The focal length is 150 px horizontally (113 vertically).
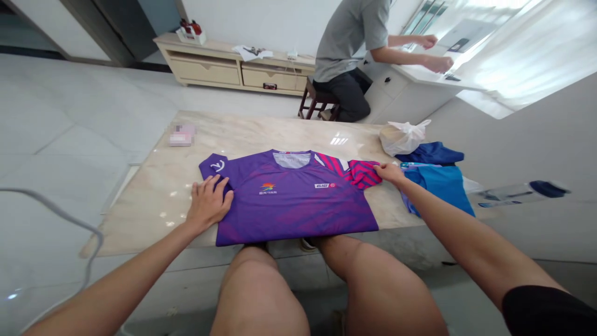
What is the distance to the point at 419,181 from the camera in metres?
0.53

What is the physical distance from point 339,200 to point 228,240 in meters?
0.35

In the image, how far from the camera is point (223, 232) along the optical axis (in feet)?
1.23

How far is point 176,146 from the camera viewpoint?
52.4cm

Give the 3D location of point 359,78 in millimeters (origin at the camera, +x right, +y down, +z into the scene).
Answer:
(547, -1025, 1247)

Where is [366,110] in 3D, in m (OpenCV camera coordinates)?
(0.506, -0.554, 1.045)

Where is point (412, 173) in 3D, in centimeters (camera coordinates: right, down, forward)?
(43.7, 2.4, 54.7)

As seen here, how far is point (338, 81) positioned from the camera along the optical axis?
0.97 m

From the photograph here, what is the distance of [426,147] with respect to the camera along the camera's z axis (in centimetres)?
70.6

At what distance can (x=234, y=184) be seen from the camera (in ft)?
1.52

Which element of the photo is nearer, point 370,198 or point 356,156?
point 370,198

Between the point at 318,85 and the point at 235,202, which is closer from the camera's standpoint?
the point at 235,202

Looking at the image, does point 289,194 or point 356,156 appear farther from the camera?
point 356,156

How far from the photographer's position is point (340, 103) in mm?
1077

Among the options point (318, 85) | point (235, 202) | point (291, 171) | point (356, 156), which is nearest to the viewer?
point (235, 202)

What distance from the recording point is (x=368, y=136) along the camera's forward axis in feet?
2.53

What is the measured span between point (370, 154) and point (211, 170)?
0.67 meters

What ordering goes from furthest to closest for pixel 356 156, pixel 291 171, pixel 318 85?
pixel 318 85 → pixel 356 156 → pixel 291 171

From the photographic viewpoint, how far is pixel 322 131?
2.446 ft

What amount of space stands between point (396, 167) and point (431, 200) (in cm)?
20.4

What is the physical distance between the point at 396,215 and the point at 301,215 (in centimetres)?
33.1

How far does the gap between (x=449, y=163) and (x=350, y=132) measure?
0.49 metres

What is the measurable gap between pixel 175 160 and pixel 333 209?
570 millimetres
